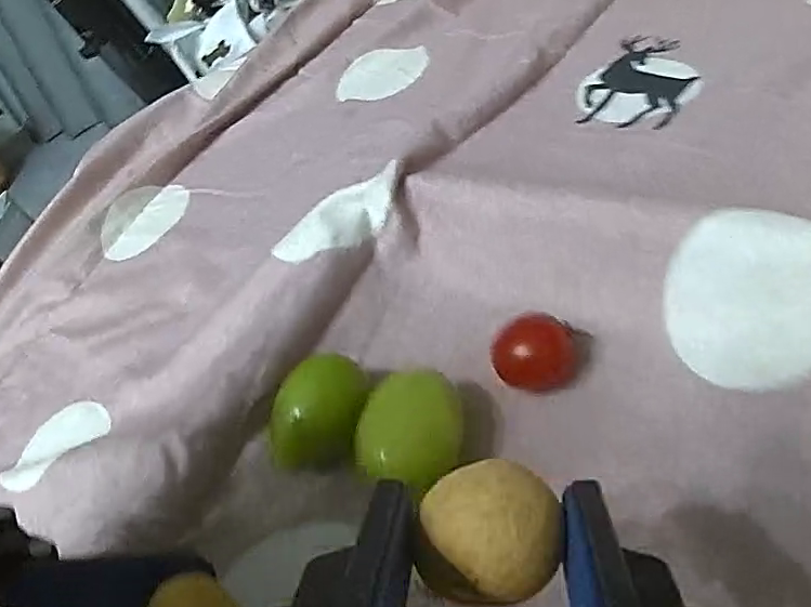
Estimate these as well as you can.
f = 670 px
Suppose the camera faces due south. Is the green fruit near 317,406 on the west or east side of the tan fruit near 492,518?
East.
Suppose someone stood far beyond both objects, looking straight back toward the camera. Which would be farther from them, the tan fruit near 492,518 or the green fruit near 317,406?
The tan fruit.
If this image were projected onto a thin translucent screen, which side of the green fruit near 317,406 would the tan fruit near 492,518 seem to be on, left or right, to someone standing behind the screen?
Left.
